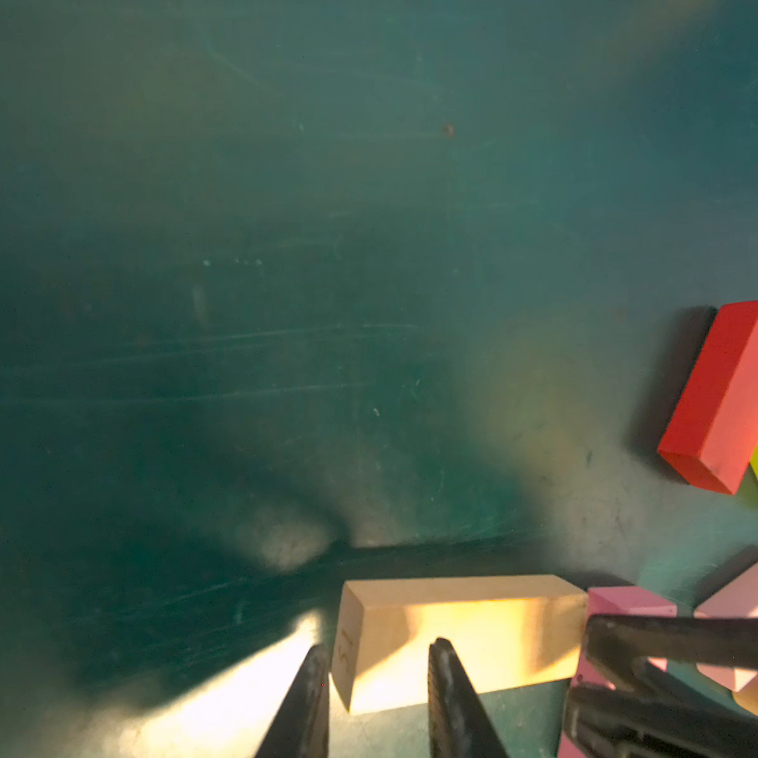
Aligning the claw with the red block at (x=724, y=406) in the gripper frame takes 12.2 centimetres to the right and 2.2 centimetres up.
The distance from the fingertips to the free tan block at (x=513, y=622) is 4.2 centimetres.
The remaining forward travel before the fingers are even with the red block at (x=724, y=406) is 6.9 centimetres.
